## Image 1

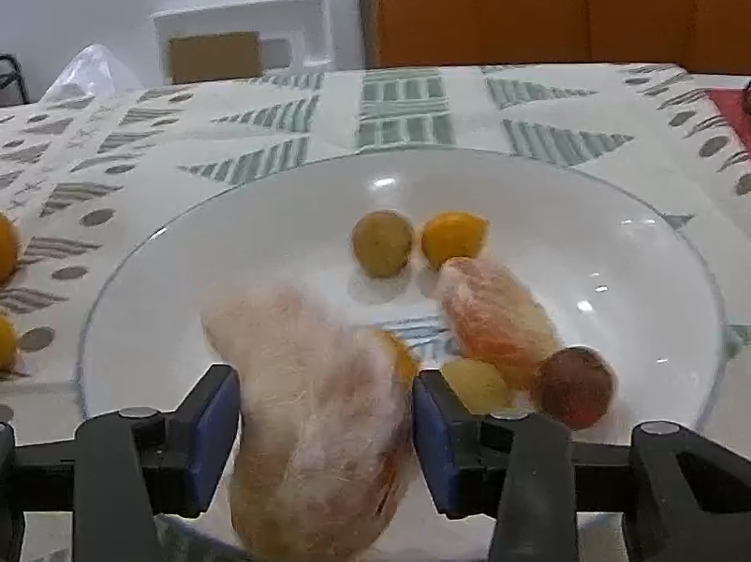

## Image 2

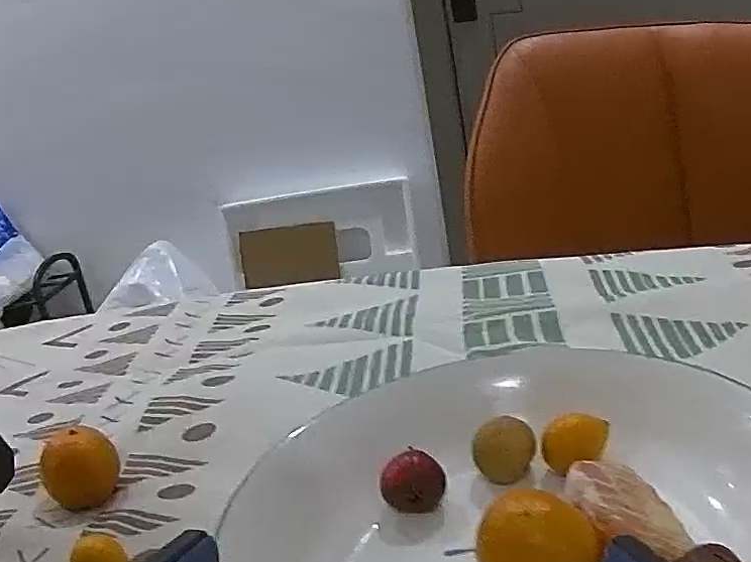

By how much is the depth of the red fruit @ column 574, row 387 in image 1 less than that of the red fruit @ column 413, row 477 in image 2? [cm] 9.2 cm.
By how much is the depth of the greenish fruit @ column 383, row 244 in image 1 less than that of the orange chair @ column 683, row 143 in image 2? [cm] 46.6 cm.
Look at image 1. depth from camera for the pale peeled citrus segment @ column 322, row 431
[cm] Roughly 12.3 cm.
